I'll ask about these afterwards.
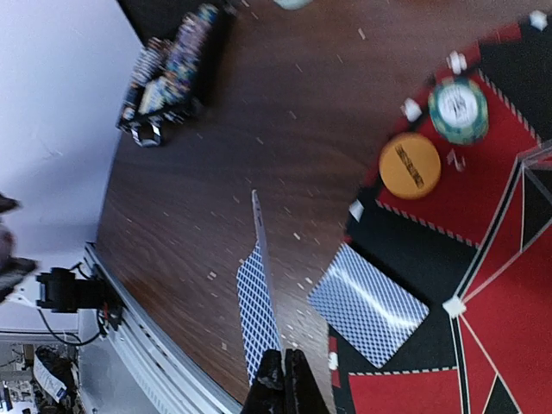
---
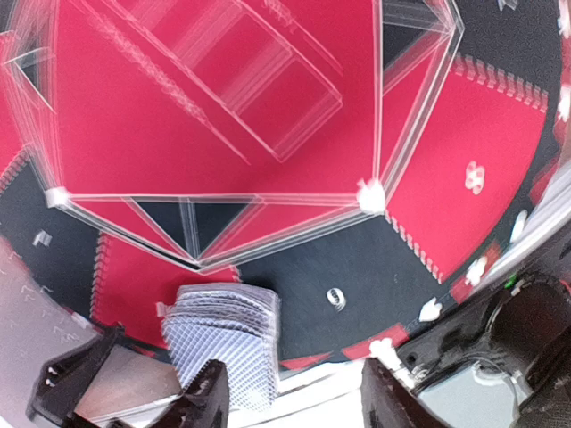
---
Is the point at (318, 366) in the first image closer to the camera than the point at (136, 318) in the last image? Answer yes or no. no
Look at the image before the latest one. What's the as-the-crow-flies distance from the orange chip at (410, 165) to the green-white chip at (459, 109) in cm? 6.0
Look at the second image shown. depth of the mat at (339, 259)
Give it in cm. 17.0
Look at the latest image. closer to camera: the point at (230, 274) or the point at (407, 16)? point at (407, 16)
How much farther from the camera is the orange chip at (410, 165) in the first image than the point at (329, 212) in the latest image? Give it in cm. 4.5
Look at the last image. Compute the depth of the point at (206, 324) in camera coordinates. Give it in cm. 15.6
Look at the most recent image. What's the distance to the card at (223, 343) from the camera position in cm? 15.8
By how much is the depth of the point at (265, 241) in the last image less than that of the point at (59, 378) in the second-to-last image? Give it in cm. 45.3
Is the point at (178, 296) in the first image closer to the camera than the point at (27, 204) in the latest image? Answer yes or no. no
